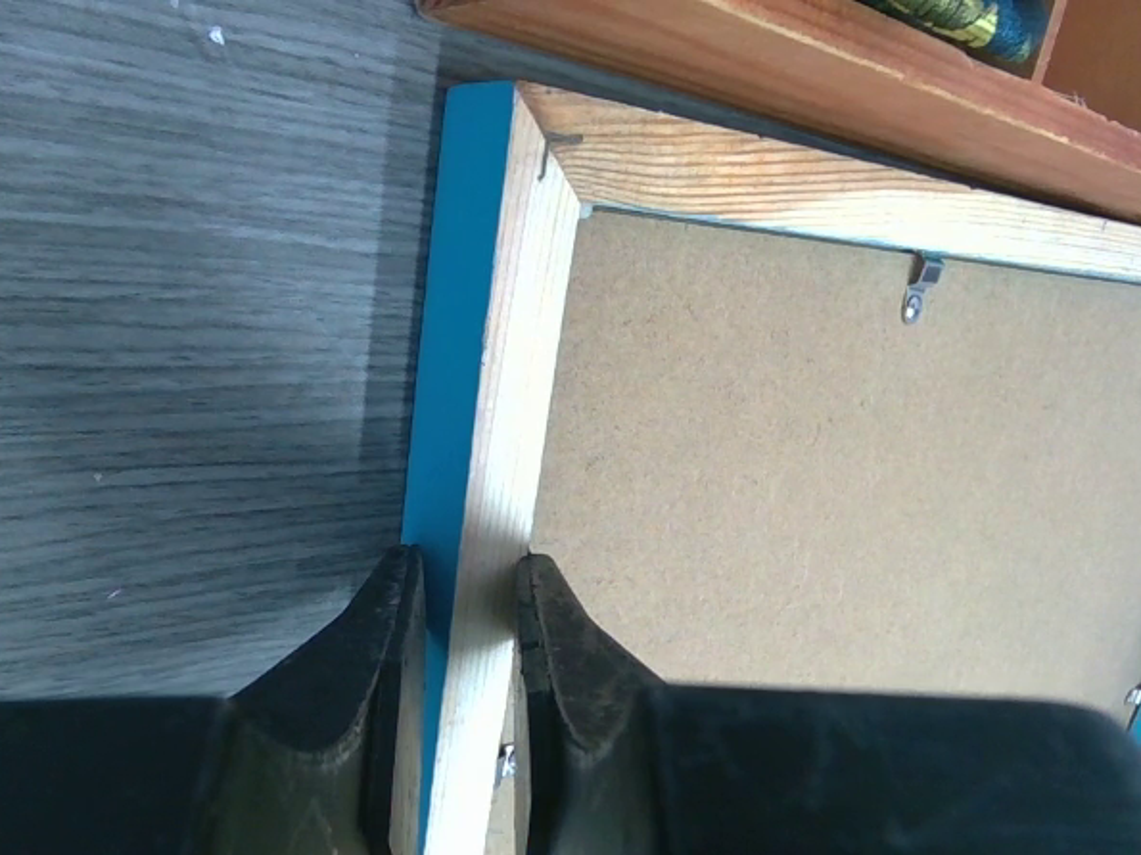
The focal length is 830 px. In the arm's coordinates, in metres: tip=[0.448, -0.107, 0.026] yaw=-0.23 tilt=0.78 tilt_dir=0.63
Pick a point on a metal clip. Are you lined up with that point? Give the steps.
Metal clip: pixel (927, 269)
Spot straight below the gripper: (463, 564)
Error right in the image ≈ 0.128 m
Error up in the image ≈ 0.047 m
Image right, in the arm's axes = (cos(yaw), sin(yaw)) = (cos(-0.23), sin(-0.23)) = (0.974, -0.228)
Image up, in the arm's axes = (-sin(yaw), cos(yaw)) = (0.228, 0.974)
Move = error right × image right + error up × image up = 0.128 × (0.974, -0.228) + 0.047 × (0.228, 0.974) = (0.135, 0.017) m
Target = tip + move = (0.448, -0.107) + (0.135, 0.017) = (0.583, -0.090) m
Distance to move = √(0.135² + 0.017²) = 0.136 m
Lined up (within 0.02 m)? 0.136 ≥ 0.02, so no
